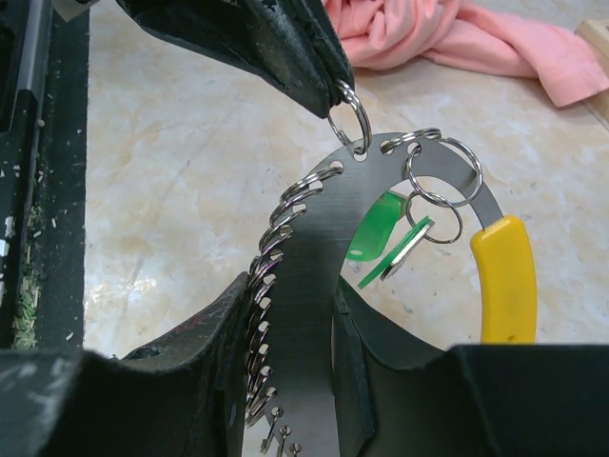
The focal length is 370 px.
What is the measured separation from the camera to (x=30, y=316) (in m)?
0.218

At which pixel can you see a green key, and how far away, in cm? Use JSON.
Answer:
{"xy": [378, 231], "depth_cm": 14.4}

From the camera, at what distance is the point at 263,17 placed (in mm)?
90

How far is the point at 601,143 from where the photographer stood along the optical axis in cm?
34.3

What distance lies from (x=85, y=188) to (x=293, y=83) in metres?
0.230

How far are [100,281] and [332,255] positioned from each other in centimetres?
16.3

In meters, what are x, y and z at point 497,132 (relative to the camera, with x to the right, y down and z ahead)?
(0.174, -0.089, 0.333)

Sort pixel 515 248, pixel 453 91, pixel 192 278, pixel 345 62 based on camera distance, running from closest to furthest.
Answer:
pixel 345 62 → pixel 515 248 → pixel 192 278 → pixel 453 91

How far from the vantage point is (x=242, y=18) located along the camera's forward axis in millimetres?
99

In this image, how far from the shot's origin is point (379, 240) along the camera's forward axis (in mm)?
146

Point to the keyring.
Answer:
(315, 178)

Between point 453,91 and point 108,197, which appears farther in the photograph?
point 453,91

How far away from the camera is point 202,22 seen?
0.118m

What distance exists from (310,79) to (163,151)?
0.688ft

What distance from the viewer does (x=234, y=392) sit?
0.098 meters

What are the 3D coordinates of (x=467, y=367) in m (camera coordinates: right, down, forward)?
(0.018, 0.015, 0.041)

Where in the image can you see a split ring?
[363, 116]

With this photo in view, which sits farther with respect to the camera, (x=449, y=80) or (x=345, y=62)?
(x=449, y=80)

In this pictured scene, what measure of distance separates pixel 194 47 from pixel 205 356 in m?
0.100

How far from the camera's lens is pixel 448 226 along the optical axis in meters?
0.270
